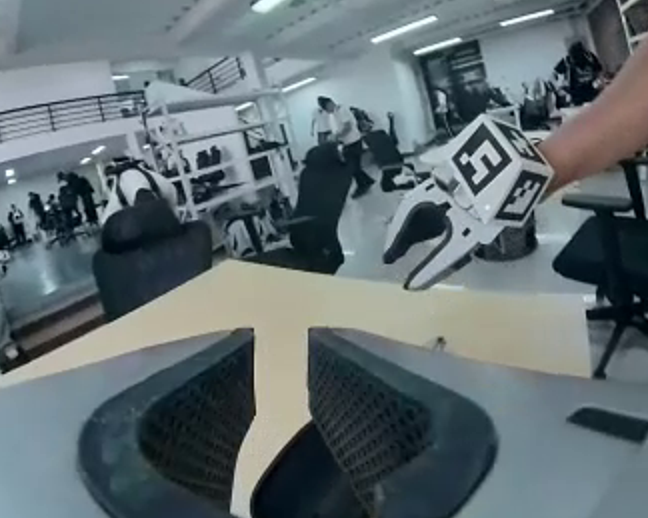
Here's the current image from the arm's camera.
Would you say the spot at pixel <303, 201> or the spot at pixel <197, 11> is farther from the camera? I'd go with the spot at pixel <197, 11>.
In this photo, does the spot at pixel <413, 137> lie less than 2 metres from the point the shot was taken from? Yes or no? no
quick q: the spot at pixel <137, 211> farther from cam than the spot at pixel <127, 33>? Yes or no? no
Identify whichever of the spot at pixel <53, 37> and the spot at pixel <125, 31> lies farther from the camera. It's the spot at pixel <125, 31>.
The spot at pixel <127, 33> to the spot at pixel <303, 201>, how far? roughly 2.96 metres
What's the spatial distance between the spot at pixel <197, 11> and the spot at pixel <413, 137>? Looks like 3.59 metres.
